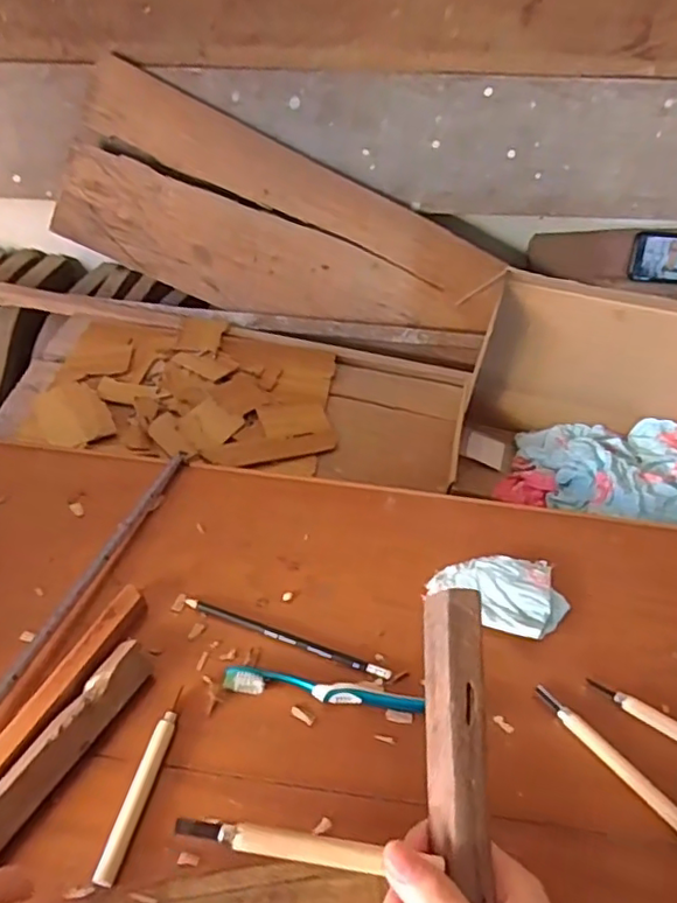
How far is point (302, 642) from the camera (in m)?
0.52
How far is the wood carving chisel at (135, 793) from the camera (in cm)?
44.2
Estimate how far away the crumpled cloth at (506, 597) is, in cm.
56.0
